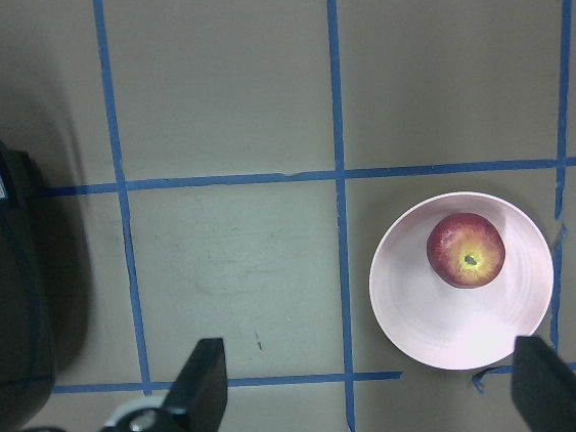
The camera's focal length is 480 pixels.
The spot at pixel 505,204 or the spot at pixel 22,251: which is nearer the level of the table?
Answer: the spot at pixel 505,204
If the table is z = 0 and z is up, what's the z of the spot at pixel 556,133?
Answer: 0.0 cm
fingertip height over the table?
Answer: 36.9 cm
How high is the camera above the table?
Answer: 51.8 cm
